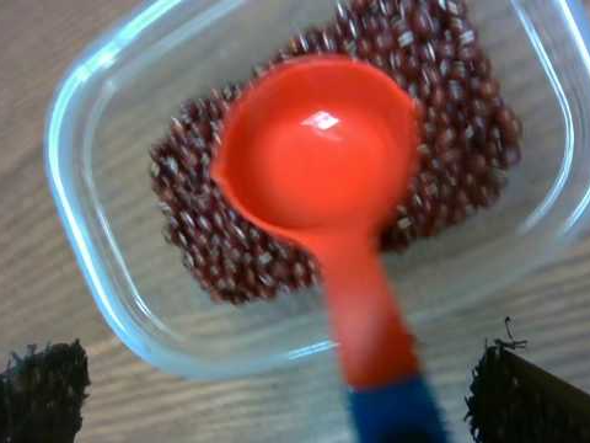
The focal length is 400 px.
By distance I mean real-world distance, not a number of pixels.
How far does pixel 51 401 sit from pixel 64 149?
8.4 centimetres

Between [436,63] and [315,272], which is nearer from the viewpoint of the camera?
[436,63]

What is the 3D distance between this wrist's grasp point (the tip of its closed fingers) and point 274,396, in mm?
115

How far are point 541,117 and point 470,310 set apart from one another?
8.5cm

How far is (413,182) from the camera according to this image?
14.1cm

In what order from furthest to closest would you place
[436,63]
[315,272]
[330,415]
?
[330,415] → [315,272] → [436,63]

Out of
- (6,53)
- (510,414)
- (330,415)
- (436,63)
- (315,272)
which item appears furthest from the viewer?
(6,53)

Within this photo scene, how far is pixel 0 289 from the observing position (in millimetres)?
233

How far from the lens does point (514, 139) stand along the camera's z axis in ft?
0.421

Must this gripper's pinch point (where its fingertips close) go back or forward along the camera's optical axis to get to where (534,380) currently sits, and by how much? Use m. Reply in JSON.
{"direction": "back", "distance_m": 0.019}

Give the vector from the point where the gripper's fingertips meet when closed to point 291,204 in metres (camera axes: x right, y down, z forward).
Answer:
(0.001, -0.041, 0.054)

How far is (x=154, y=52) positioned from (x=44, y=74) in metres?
0.070

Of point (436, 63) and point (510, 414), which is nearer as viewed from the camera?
point (510, 414)

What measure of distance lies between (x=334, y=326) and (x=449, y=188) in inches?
2.54

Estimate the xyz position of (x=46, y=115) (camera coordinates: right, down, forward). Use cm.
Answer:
(-13.9, -6.0, 21.9)

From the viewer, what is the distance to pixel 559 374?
0.168 meters

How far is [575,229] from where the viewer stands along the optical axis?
0.535ft

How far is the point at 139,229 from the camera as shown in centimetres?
20.9

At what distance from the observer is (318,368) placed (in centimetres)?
19.1

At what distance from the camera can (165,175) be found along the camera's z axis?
166 mm

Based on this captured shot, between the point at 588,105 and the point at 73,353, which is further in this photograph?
the point at 588,105

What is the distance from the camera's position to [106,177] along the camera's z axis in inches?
8.34

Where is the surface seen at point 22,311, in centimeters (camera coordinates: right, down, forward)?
(-16.1, 5.3, 23.0)

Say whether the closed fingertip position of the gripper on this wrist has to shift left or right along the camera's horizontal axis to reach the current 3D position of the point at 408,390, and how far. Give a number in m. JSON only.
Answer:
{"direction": "right", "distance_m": 0.030}

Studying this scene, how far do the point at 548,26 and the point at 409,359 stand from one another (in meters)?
0.146

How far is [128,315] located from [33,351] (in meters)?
0.148

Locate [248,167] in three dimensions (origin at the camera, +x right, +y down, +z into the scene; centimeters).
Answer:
(-1.7, -2.0, 15.0)
